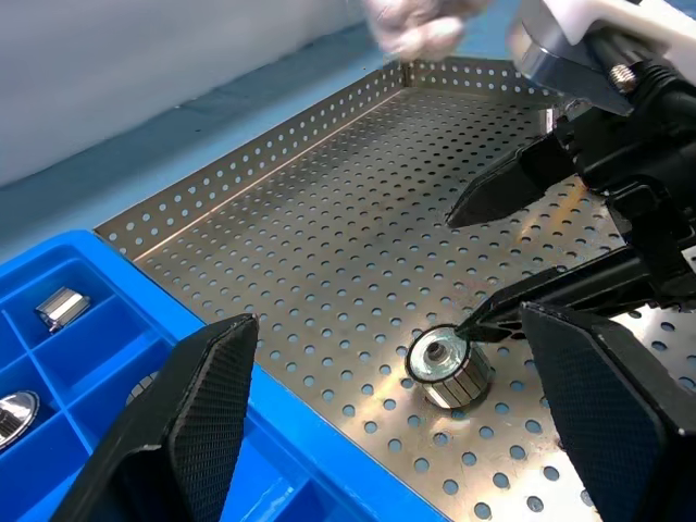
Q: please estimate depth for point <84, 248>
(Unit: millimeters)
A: 269 mm
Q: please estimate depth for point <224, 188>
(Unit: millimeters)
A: 399 mm
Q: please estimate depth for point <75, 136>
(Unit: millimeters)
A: 562 mm
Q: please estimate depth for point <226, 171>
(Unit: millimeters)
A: 395 mm
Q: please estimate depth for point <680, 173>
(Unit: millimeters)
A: 132 mm
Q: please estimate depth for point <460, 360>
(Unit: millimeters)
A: 203 mm
